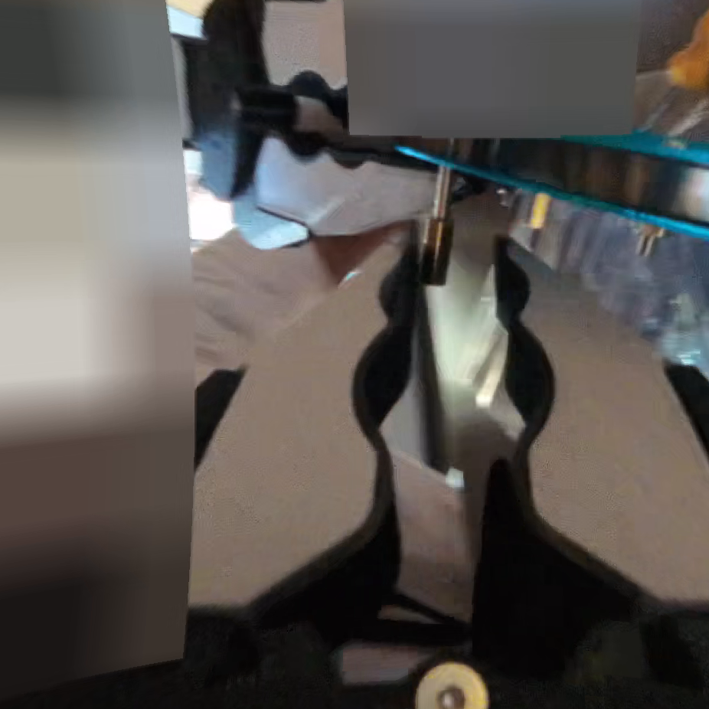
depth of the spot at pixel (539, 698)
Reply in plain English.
Estimated at 52 millimetres.
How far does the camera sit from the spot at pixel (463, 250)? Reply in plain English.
Somewhere near 423 millimetres.
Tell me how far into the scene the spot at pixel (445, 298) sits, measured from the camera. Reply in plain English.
About 430 millimetres.
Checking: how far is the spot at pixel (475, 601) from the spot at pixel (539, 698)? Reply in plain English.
Roughly 241 millimetres.
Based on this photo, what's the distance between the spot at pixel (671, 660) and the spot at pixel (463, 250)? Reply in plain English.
About 380 millimetres apart.
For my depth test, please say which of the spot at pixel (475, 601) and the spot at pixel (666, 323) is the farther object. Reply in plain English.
The spot at pixel (475, 601) sits farther back.
